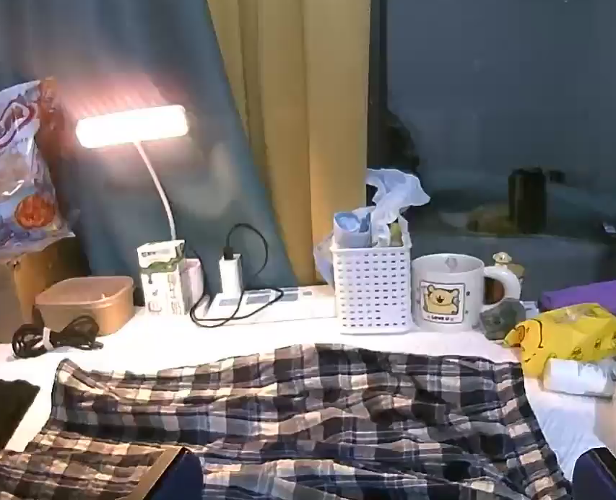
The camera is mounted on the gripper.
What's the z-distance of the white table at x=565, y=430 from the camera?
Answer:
Its depth is about 31.8 centimetres.
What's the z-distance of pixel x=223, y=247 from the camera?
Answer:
Its depth is about 66.4 centimetres.
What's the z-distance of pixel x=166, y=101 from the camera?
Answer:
Its depth is about 57.5 centimetres.
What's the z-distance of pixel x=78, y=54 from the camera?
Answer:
Its depth is about 58.2 centimetres.
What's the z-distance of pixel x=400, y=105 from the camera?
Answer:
Its depth is about 77.9 centimetres.
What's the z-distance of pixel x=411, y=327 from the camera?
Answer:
Its depth is about 55.0 centimetres.
